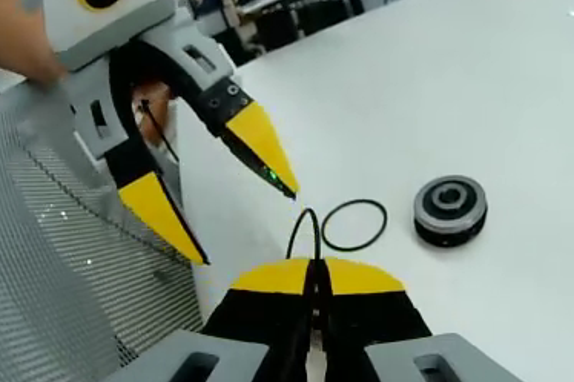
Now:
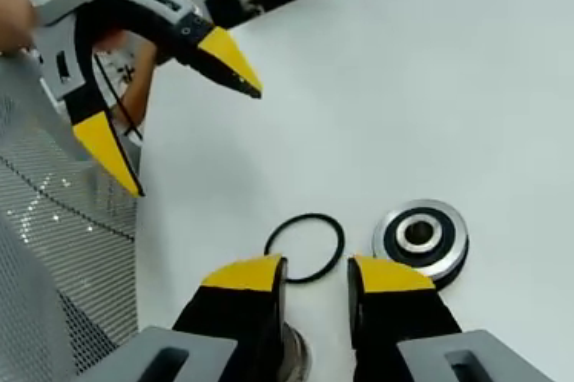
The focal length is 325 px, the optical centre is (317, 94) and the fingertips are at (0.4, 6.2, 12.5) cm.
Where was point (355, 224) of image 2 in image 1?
[394, 203]
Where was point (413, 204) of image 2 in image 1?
[443, 179]
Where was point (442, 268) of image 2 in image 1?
[466, 223]
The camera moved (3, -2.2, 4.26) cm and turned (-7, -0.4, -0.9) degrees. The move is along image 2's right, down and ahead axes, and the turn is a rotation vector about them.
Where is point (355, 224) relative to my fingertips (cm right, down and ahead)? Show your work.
Same point in image 1: (394, 203)
Lens distortion: small
Corrected for the turn = (394, 203) rotated by (7, 0.4, 0.9) degrees = (392, 162)
Shift in y = 162 - 224 = -62 px
Pixels from centre = 162 - 94 = 68 px
Depth = (focal length * move down - pixels from centre * move ahead) / shift = (325 * (-2.2) - 68 * 4.26) / (-62) = (-715 - 289.68) / (-62) = -1004.68 / (-62) = 16.2 cm
Right of the camera ≈ 2.0 cm
Down from the camera ≈ 6.9 cm
Offset = (right, down, depth) - fingertips = (2.0, 6.9, 16.2) - (0.4, 6.2, 12.5) = (1.6, 0.7, 3.7) cm
Would the fingertips close on that exact spot? no
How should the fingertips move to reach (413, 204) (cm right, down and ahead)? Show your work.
Same point in image 1: (443, 179)
Lens distortion: large, but it mostly cancels out here
Corrected for the turn = (443, 179) rotated by (7, 0.4, 0.9) degrees = (442, 140)
Shift in y = 140 - 204 = -64 px
Pixels from centre = 140 - 94 = 46 px
Depth = (focal length * move down - pixels from centre * move ahead) / shift = (325 * (-2.2) - 46 * 4.26) / (-64) = (-715 - 195.96) / (-64) = -910.96 / (-64) = 14.2 cm
Right of the camera ≈ 4.5 cm
Down from the camera ≈ 5.2 cm
Offset = (right, down, depth) - fingertips = (4.5, 5.2, 14.2) - (0.4, 6.2, 12.5) = (4.1, -1.0, 1.7) cm
Would the fingertips close on that exact spot? no
